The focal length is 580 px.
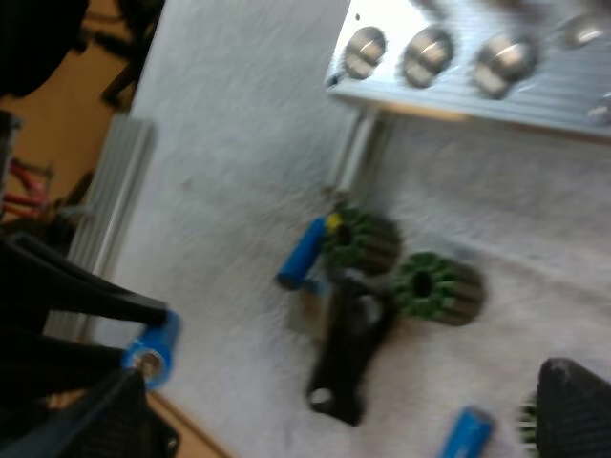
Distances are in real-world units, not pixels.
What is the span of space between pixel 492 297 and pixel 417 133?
13.2cm

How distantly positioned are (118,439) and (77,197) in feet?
6.302

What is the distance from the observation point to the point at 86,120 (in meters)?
1.968

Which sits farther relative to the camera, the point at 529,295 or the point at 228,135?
the point at 228,135

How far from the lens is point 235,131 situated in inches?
21.96

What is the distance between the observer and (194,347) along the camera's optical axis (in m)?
0.525

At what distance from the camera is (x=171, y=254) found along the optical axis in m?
0.579

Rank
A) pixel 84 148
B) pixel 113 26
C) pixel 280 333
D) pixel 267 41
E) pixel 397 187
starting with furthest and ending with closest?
1. pixel 84 148
2. pixel 113 26
3. pixel 267 41
4. pixel 280 333
5. pixel 397 187

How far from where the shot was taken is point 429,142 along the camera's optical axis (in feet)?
1.328

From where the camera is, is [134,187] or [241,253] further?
[134,187]

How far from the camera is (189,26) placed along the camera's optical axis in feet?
2.163

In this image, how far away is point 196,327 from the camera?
0.530 meters

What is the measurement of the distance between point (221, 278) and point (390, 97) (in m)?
0.238

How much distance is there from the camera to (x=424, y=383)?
0.365 metres

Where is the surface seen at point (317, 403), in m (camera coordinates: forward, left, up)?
(0.382, -0.003, -0.108)

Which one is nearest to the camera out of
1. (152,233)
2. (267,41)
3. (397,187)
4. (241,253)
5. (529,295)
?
(529,295)

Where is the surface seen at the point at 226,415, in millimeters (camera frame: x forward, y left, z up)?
(479, 70, -145)

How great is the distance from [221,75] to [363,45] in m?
0.246

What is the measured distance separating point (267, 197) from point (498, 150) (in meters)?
0.210

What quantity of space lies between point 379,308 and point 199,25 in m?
0.424

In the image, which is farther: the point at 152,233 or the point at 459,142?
the point at 152,233

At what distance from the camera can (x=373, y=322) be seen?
1.242 ft

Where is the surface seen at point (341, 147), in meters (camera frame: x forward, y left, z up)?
(0.426, -0.021, 0.067)
